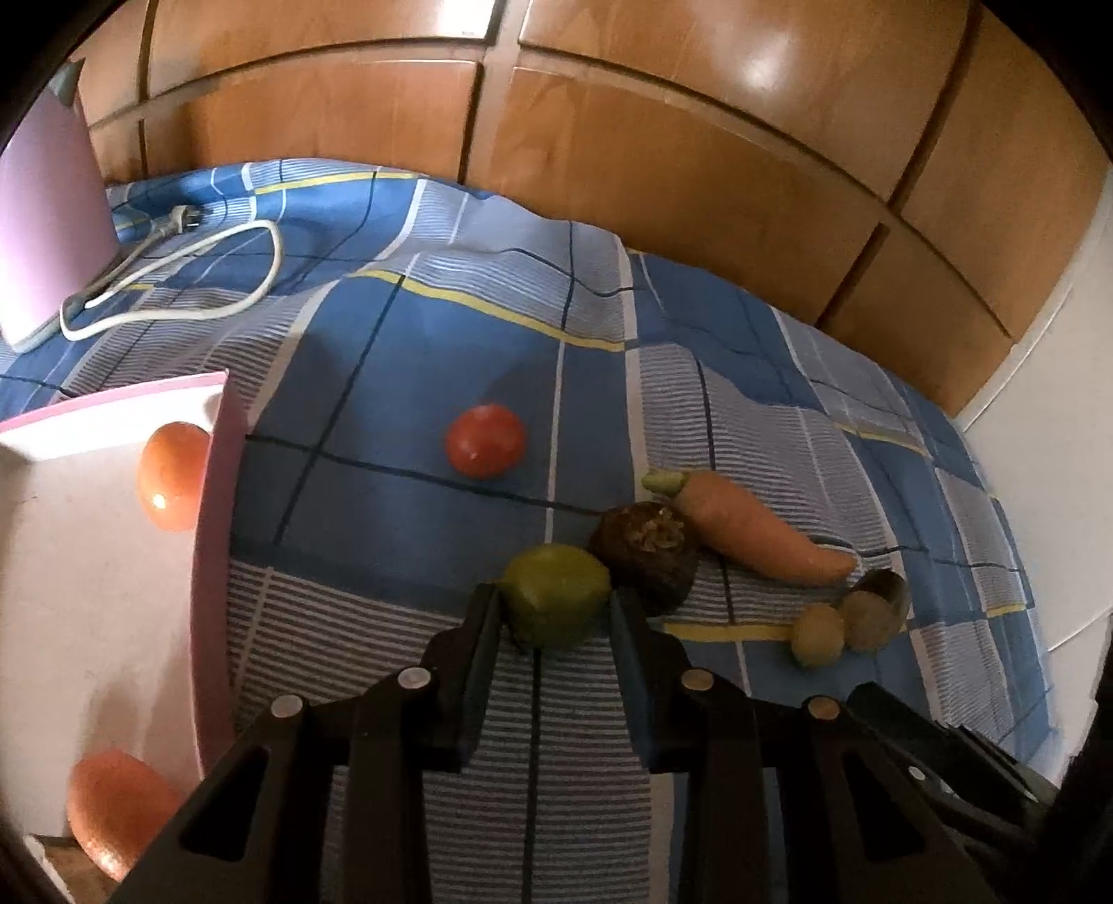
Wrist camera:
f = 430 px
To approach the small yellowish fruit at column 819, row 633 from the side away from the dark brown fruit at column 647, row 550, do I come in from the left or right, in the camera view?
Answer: Right
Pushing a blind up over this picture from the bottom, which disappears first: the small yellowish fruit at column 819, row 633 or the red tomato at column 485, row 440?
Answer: The small yellowish fruit
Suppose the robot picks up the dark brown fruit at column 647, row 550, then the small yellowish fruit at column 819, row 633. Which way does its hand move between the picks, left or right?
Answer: Right
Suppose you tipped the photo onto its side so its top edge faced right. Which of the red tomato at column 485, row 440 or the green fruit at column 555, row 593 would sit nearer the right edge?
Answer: The red tomato
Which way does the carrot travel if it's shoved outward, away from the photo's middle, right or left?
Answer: Right
